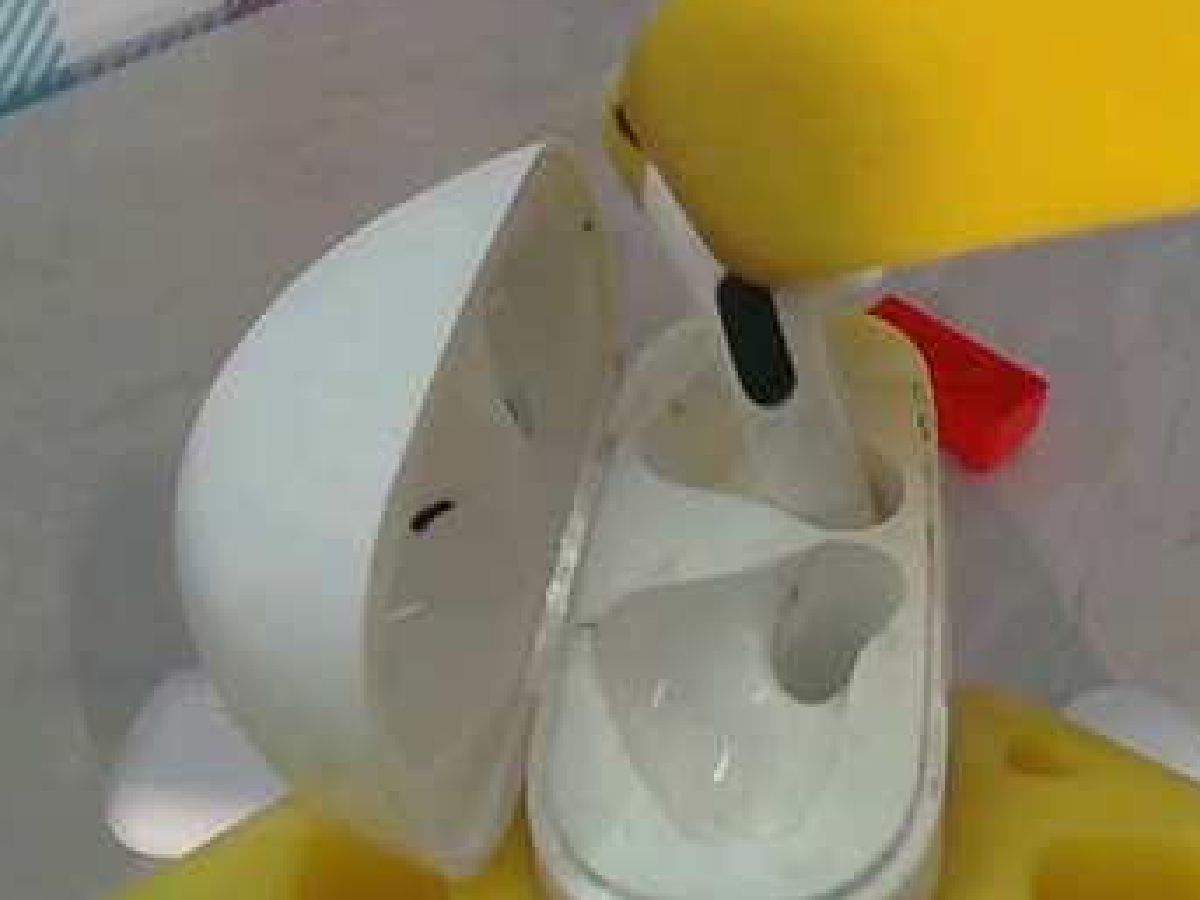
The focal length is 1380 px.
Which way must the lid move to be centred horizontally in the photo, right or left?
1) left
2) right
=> 2) right
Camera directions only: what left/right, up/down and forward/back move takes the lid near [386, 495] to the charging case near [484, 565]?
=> right by 2 mm / down by 5 mm / forward by 10 mm
